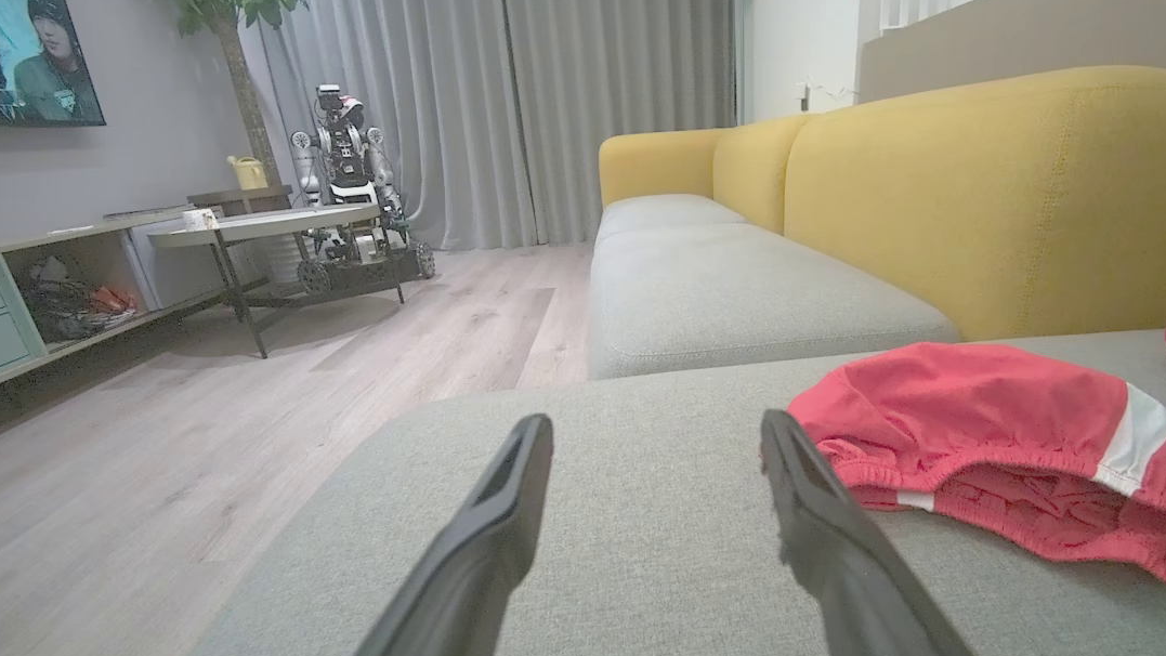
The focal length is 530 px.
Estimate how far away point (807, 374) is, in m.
0.54
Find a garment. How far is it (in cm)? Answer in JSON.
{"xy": [996, 436], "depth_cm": 31.1}
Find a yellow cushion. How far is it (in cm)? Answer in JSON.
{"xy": [1021, 195], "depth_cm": 70.7}
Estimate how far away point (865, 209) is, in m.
1.16
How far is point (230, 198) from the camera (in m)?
2.42
